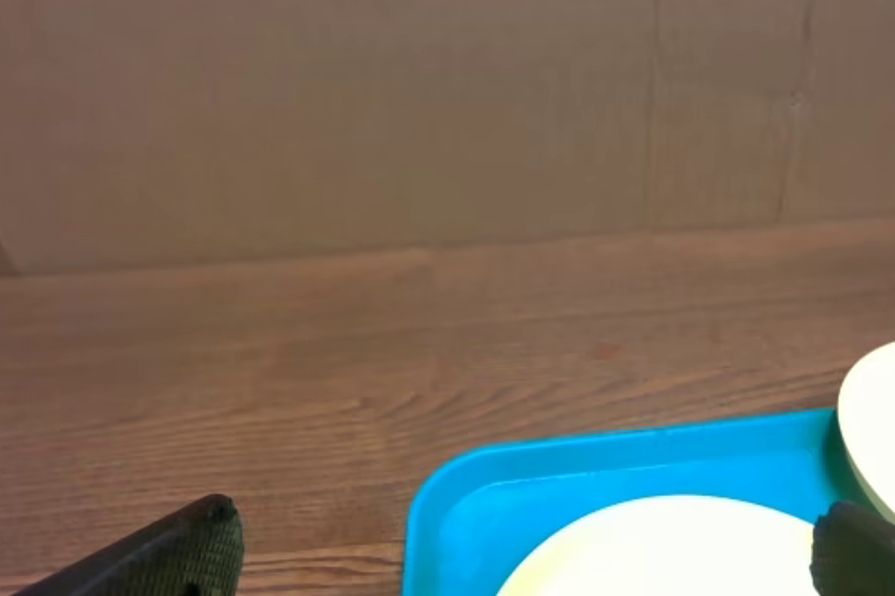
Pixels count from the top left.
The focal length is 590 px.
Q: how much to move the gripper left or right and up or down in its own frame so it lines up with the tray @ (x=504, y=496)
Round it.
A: 1 cm left; 15 cm down.
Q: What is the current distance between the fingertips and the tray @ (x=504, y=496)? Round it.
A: About 23 cm.
